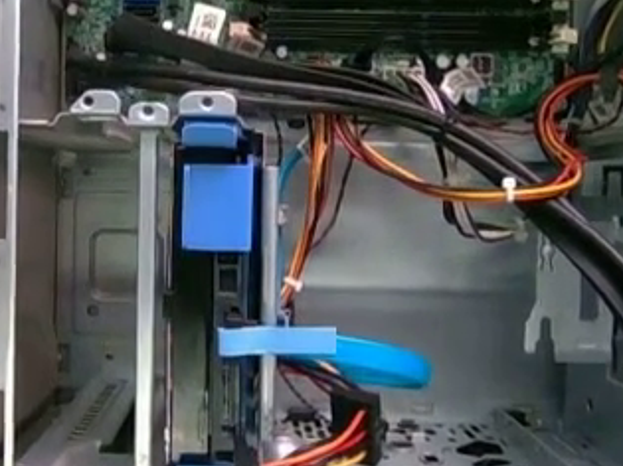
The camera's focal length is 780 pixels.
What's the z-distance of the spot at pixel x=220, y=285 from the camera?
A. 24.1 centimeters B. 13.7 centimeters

A.

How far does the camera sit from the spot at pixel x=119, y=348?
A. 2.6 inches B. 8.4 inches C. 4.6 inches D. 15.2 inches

D.

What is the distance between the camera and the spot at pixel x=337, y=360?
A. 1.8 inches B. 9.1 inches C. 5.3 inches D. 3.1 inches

B.

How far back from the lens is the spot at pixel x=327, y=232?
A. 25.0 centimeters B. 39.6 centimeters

B.

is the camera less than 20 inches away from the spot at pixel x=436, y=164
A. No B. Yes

B.

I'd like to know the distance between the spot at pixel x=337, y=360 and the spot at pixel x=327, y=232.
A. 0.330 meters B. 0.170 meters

B.

